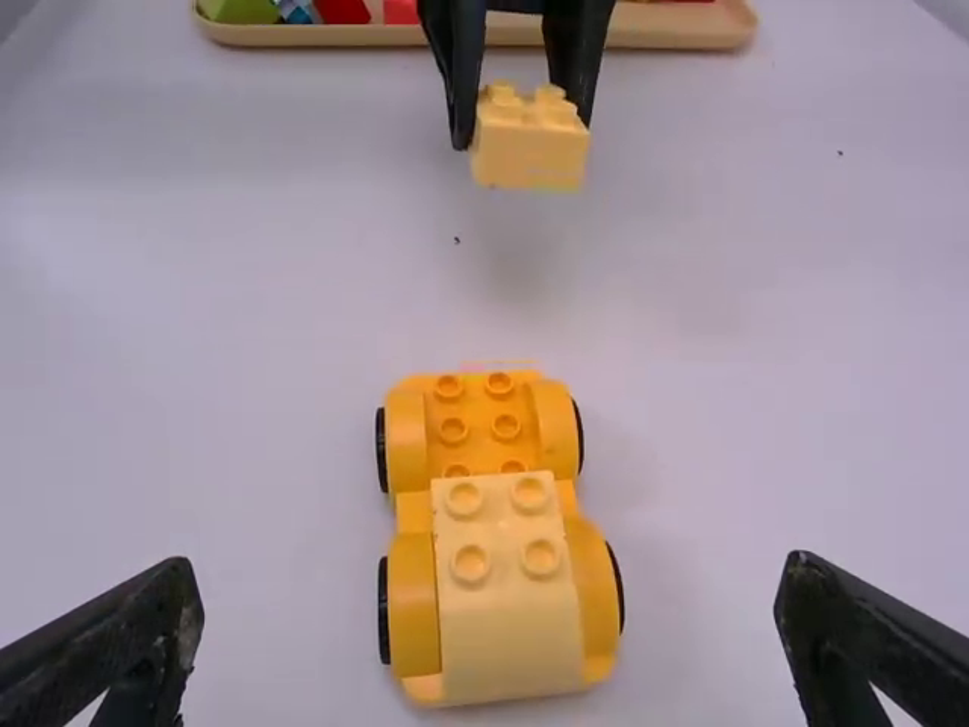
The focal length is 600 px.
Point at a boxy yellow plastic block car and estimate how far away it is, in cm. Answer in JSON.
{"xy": [500, 583], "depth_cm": 13.4}
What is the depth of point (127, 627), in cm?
7.7
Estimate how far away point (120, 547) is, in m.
0.173
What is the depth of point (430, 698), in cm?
13.6
